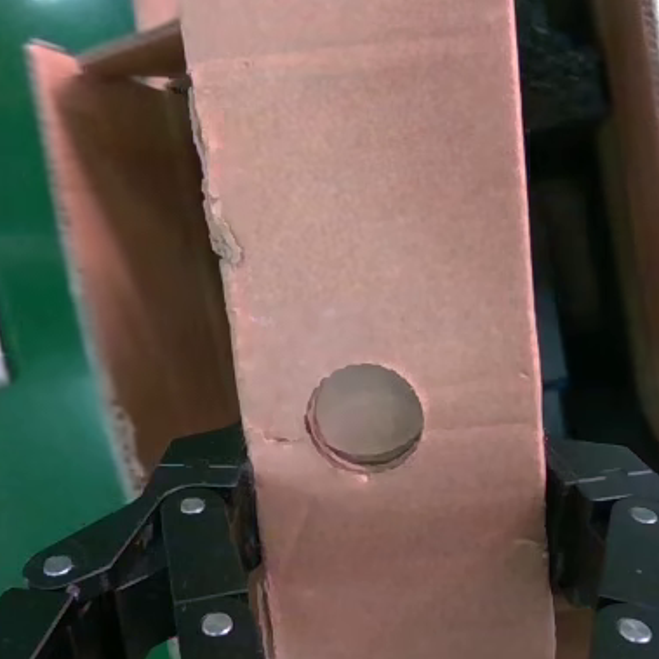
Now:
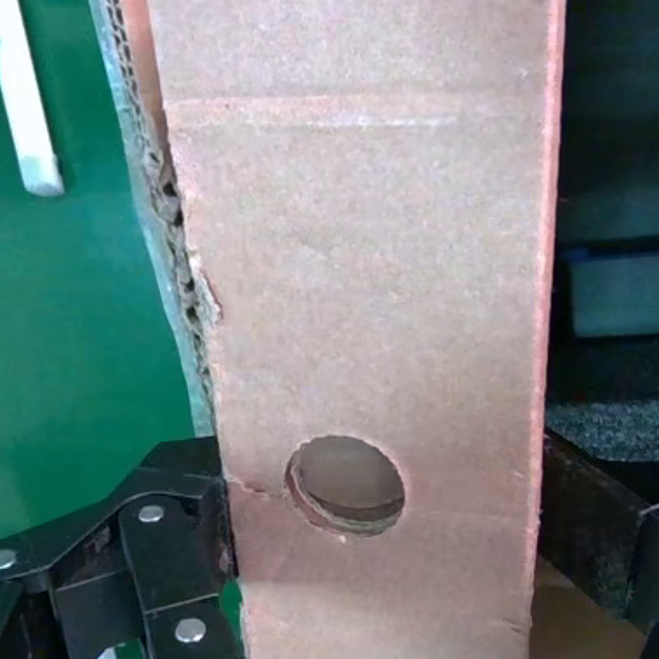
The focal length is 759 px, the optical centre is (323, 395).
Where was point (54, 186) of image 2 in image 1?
[1, 379]
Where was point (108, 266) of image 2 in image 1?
[45, 445]
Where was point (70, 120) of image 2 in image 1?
[13, 326]
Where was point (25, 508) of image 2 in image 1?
out of view
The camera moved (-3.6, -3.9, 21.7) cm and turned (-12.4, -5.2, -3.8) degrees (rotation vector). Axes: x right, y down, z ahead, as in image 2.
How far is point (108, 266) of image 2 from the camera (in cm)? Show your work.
In image 1: (45, 445)
Lens distortion: small
Corrected for the turn = (45, 445) rotated by (12.4, 5.2, 3.8) degrees = (121, 265)
Shift in x = 121 - 108 = 13 px
Pixels from centre = 121 - 323 = -202 px
Depth = (focal length * move right - pixels from centre * move ahead) / shift = (759 * (-3.6) - (-202) * 21.7) / 13 = (-2732.4 - (-4383.4)) / 13 = 1651 / 13 = 127.0 cm
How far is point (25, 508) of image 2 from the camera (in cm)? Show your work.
In image 1: out of view, so can't triangulate
Depth ~ 164.5 cm
